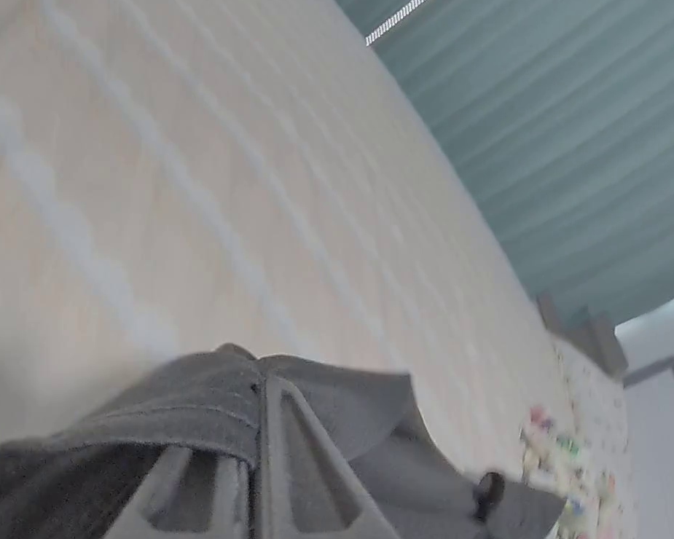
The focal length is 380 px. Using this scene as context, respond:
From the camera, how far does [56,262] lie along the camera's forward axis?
123mm

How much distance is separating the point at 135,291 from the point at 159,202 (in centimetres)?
5.2

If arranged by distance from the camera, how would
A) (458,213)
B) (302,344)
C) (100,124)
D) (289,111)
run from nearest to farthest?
(100,124) < (302,344) < (289,111) < (458,213)

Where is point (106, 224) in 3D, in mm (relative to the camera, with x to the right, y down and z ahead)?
(-102, -17, 147)

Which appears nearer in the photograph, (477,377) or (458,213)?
(477,377)

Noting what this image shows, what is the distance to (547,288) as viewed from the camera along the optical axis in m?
1.72

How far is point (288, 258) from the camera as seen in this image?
0.25m

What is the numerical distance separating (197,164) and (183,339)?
107 mm

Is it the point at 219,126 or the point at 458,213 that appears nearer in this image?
the point at 219,126

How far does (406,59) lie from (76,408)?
1.46 m

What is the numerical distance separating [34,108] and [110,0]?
0.444 ft

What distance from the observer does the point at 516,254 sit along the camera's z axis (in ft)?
5.39

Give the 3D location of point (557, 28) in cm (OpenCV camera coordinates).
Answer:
(82.0, -77.9, 109.5)

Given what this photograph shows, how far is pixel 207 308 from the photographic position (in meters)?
0.18

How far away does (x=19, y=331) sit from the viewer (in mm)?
105

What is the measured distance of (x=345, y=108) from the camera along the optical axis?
0.50 m

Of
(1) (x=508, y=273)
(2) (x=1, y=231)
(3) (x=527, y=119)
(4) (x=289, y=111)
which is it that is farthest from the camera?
(3) (x=527, y=119)

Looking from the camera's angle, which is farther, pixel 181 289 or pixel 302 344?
pixel 302 344

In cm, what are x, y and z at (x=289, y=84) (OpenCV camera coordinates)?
(-4.6, -19.7, 37.4)

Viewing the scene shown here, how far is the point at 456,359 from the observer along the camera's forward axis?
45.3 centimetres

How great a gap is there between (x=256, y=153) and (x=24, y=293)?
195mm

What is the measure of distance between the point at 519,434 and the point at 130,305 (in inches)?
24.57

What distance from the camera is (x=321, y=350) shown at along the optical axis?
9.85 inches
